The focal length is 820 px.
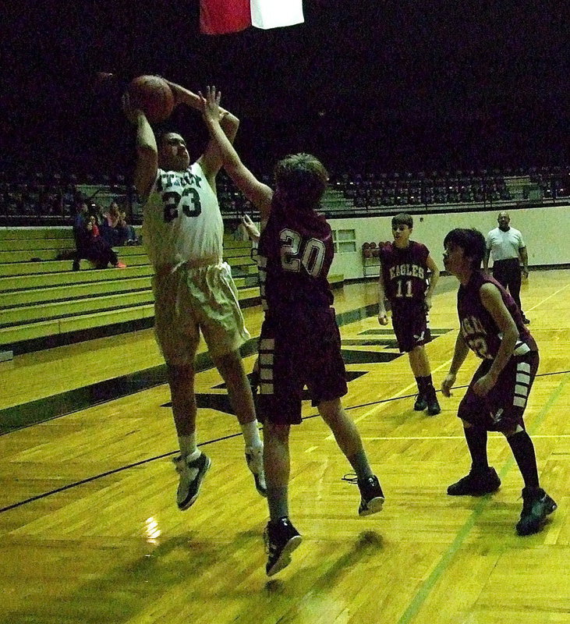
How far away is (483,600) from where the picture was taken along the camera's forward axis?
273cm

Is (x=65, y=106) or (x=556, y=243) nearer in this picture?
(x=65, y=106)

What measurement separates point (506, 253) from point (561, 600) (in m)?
8.43

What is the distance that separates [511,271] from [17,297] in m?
6.89

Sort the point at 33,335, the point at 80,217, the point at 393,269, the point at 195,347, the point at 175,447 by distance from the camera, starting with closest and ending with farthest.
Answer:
the point at 195,347 < the point at 175,447 < the point at 393,269 < the point at 33,335 < the point at 80,217

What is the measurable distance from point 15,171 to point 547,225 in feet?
56.3

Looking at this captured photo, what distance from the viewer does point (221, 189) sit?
72.4 feet

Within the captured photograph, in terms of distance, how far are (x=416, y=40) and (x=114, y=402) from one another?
1553 centimetres

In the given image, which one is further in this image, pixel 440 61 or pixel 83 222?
pixel 440 61

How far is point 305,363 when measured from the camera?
3137mm

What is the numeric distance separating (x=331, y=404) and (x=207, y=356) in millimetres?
6331

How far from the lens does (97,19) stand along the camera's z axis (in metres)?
15.9

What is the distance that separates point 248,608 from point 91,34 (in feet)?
49.0

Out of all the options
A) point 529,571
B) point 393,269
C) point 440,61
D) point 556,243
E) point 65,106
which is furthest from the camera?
point 556,243

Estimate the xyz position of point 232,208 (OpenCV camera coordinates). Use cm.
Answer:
(-140, -277, 2200)

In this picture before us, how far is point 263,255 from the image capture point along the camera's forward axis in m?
3.16

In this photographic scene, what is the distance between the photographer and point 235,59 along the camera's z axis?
19.5 m

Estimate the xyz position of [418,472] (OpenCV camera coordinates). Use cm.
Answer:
(72, 86, 440)

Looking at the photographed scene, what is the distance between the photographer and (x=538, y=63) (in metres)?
22.8

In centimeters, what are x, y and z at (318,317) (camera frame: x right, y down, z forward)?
(13, 2, 313)

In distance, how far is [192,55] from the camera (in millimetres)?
17984

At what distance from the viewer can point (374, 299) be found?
56.2 feet

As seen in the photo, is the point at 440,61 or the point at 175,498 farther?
the point at 440,61
